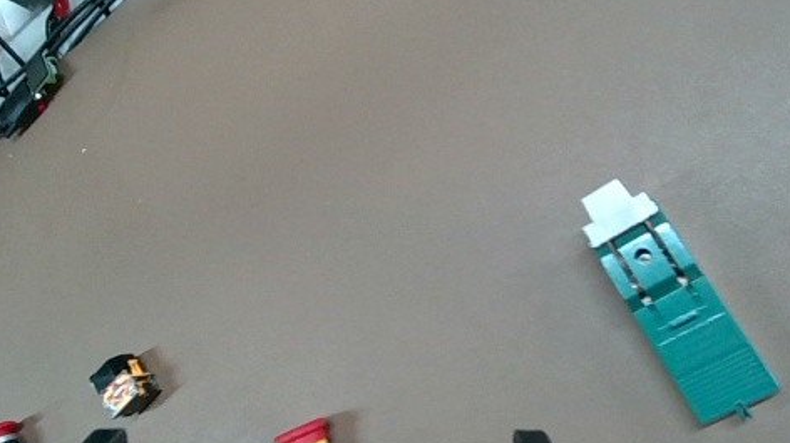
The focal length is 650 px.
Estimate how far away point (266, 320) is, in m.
0.493
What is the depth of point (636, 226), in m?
0.350
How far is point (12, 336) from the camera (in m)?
0.613
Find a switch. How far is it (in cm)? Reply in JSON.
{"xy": [675, 306], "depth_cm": 34.6}
